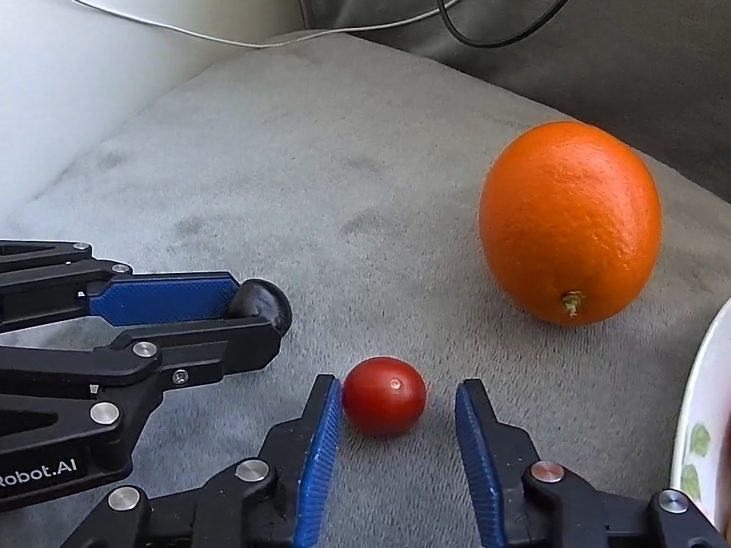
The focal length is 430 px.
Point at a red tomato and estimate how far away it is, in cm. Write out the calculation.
Position in the image: (385, 389)
Edges: (384, 357), (384, 435)
Apparent span = 435 − 357 = 78 px
Actual span ≈ 2.3 cm
Depth = focal length × actual span / apparent span = 430 × 2.3 / 78 = 12.7 cm
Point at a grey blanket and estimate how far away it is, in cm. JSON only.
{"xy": [327, 169], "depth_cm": 20.4}
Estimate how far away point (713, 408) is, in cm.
9.8
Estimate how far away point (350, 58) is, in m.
0.27
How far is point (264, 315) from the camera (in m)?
0.14
